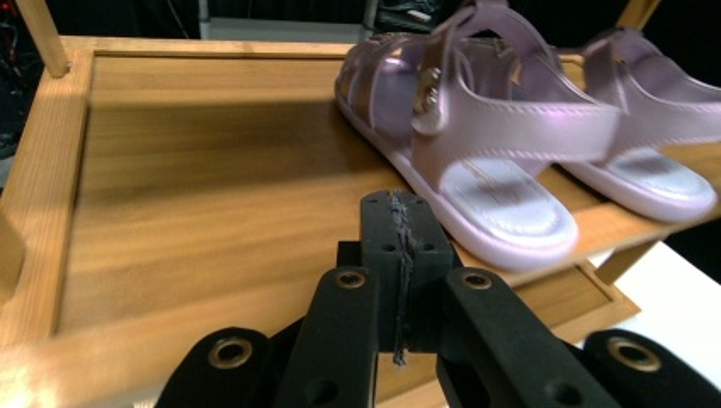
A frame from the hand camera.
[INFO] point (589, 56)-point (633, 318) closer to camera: point (589, 56)
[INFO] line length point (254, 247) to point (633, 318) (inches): 16.7
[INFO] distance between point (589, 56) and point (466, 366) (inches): 6.9
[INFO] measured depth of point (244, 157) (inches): 6.7
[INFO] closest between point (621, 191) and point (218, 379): point (218, 379)
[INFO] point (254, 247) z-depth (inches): 5.2
